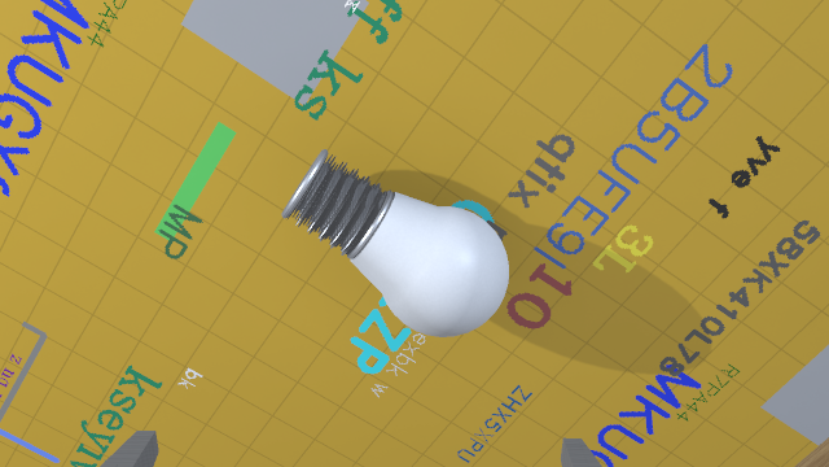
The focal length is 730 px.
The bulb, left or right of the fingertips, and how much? 1.0cm to the right.
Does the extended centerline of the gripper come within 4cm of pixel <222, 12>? No.
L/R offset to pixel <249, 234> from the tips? 4.7cm to the left.
